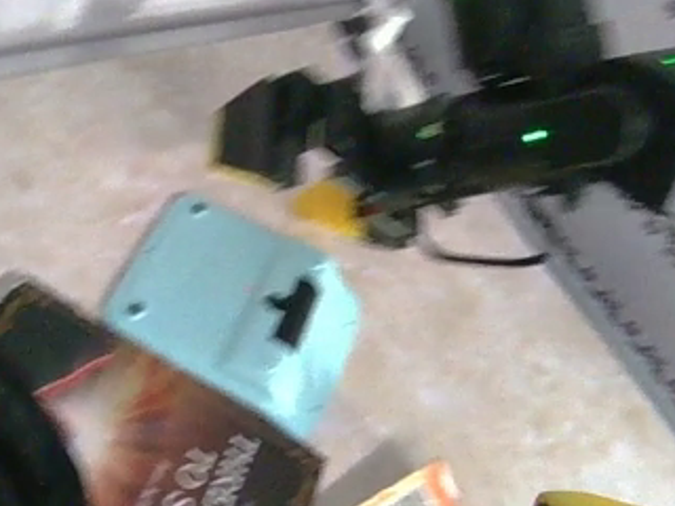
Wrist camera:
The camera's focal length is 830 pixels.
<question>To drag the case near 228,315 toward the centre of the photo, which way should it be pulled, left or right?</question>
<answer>right</answer>
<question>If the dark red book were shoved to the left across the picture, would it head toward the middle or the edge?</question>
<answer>the edge</answer>
